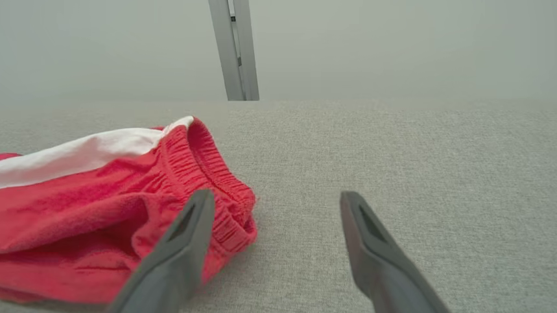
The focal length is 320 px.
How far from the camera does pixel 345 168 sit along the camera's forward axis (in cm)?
27.9

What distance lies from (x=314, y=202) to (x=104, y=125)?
29.4 centimetres

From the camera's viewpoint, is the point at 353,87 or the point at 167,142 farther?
the point at 353,87

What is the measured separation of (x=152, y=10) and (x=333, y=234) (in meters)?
0.65

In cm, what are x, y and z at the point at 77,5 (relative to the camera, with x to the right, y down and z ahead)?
(-43.1, -32.5, 67.7)

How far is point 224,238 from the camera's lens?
0.17 metres

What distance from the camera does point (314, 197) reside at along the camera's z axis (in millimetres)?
250

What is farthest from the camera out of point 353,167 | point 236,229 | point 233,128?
point 233,128

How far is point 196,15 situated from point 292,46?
20.6cm

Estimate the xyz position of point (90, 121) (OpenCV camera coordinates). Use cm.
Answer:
(-24.4, -4.5, 40.7)

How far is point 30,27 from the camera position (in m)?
0.71

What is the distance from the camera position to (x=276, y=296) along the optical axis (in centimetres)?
18.5

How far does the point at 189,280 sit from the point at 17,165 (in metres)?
0.20

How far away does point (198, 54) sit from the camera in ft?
2.33

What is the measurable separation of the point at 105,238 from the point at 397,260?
0.17 meters

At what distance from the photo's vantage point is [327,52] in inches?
26.41

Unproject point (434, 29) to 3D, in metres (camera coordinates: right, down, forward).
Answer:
(0.294, -0.238, 0.621)

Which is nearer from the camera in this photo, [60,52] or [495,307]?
[495,307]

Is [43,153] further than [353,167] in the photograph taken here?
No

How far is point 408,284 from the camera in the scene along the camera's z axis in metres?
0.07

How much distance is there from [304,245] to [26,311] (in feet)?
0.60

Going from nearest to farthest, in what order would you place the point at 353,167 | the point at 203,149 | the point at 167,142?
the point at 167,142
the point at 203,149
the point at 353,167

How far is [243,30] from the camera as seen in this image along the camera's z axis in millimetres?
669
